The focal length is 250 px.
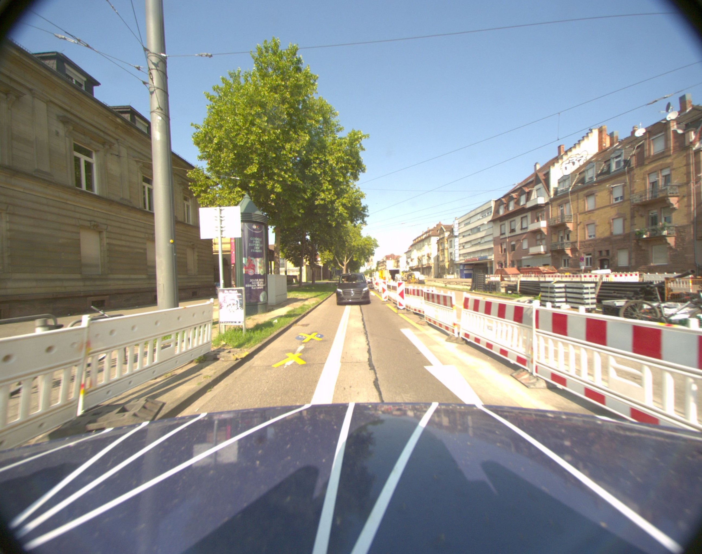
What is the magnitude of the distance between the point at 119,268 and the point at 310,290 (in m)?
16.6

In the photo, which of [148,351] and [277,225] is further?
[277,225]

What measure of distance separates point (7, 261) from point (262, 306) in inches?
340

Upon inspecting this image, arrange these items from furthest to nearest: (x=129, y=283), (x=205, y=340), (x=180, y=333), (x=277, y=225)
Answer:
(x=277, y=225) → (x=129, y=283) → (x=205, y=340) → (x=180, y=333)

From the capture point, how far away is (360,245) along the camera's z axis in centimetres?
7109

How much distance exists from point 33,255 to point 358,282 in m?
14.3

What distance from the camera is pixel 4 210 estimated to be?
857 centimetres

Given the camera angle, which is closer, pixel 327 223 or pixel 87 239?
pixel 87 239

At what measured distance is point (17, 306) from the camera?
8.85 meters

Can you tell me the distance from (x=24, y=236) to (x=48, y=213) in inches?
48.4

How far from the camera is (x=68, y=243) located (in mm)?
10439

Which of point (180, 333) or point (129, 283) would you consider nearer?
point (180, 333)

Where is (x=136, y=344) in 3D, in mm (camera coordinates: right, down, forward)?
(-2714, 812, 3098)

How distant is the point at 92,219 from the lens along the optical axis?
11.5 meters

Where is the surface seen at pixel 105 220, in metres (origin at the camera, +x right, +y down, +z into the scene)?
(-12.09, -2.89, 12.06)

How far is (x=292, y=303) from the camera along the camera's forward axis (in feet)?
50.1

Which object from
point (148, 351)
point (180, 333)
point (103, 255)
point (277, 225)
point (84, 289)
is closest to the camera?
point (148, 351)

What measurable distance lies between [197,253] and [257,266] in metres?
11.7

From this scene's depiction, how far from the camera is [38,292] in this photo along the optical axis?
9457 millimetres

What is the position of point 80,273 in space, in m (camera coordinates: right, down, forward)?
(-12.10, -0.26, 10.97)

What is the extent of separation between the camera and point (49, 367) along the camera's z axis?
216cm

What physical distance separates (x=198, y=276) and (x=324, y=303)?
10.6 metres

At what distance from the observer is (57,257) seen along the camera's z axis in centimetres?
1005
